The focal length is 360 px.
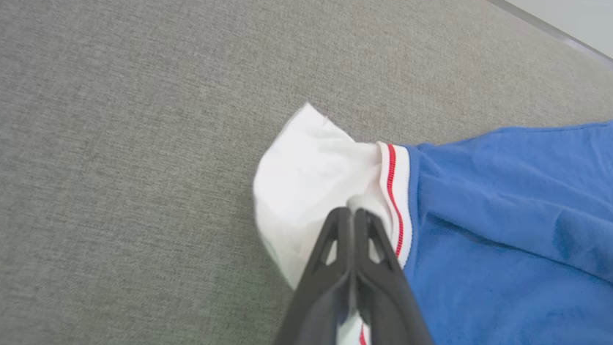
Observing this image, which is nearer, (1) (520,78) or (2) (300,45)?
(2) (300,45)

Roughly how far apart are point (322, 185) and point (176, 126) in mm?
75

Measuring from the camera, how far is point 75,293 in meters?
0.138

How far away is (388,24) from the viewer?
0.262 metres

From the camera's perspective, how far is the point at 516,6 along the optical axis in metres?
1.009

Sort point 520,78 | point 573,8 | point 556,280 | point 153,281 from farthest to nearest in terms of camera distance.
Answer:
point 573,8 → point 520,78 → point 556,280 → point 153,281

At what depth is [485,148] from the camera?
0.220 metres

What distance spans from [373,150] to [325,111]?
38 millimetres

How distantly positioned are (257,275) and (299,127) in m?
0.075

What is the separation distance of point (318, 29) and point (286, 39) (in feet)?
0.086

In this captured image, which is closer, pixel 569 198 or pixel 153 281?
pixel 153 281

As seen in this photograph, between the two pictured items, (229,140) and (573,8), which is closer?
(229,140)

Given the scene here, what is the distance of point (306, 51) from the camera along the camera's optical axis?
0.222m

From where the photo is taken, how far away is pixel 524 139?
0.240 meters

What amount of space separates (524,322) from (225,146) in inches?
7.26

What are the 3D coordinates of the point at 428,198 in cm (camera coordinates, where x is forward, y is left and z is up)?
(18.3, -6.5, -1.4)

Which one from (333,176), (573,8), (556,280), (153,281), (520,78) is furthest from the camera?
(573,8)

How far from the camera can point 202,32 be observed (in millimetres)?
206

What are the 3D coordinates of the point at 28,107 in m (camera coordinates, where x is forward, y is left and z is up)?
(0.163, 0.119, 0.028)

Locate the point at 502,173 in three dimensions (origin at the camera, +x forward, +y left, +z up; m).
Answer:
(0.211, -0.121, -0.001)

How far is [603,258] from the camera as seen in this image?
0.194 m

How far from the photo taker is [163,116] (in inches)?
6.96

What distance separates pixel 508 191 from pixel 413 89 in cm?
8.9
